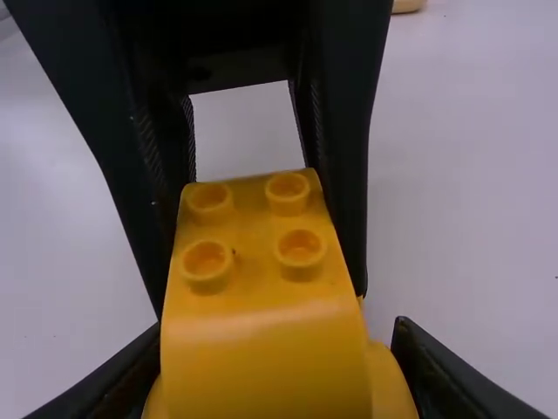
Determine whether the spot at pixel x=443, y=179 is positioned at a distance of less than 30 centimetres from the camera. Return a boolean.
true
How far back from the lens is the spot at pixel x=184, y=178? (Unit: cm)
about 11.3 centimetres
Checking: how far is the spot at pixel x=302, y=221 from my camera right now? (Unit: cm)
about 7.6 centimetres
